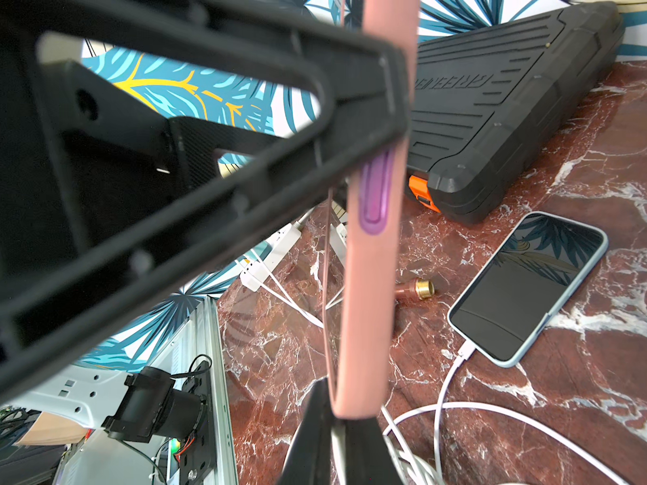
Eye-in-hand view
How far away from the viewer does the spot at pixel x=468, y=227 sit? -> 34.1 centimetres or so.
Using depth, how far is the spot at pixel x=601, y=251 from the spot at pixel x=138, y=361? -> Just about 95.5 centimetres.
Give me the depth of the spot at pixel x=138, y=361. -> It's roughly 75.9 centimetres from the lens.
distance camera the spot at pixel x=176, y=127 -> It's roughly 12.2 centimetres from the lens.
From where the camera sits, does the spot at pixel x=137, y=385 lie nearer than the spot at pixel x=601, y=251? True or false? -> false
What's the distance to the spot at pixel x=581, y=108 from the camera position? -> 32.0 centimetres from the camera.
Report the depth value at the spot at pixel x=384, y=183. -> Looks like 5.4 centimetres.
